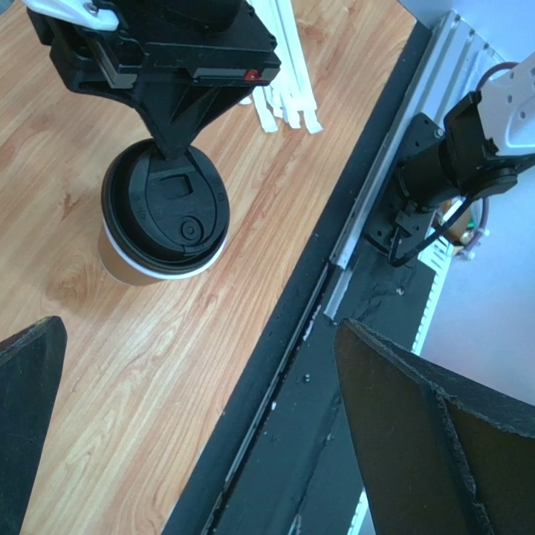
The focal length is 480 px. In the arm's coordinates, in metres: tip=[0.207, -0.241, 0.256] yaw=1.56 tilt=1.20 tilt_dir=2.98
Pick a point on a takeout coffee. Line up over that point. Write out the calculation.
Takeout coffee: at (166, 218)
Where the gripper would land: (84, 382)
Gap right in the image ≈ 0.024 m
Gap up in the image ≈ 0.092 m
Image right, in the arm's axes = (cos(yaw), sin(yaw)) = (cos(1.56), sin(1.56)) = (0.011, 1.000)
Image up, in the arm's axes = (-sin(yaw), cos(yaw)) = (-1.000, 0.011)
Move = gap right · image right + gap up · image up = 0.024 · (0.011, 1.000) + 0.092 · (-1.000, 0.011) = (-0.092, 0.025) m
Goal = tip + move = (0.207, -0.241) + (-0.092, 0.025) = (0.115, -0.216) m
Length of the move = √((-0.092)² + 0.025²) = 0.095 m
Lined up before the move (within 0.02 m)? 0.095 ≥ 0.02, so no
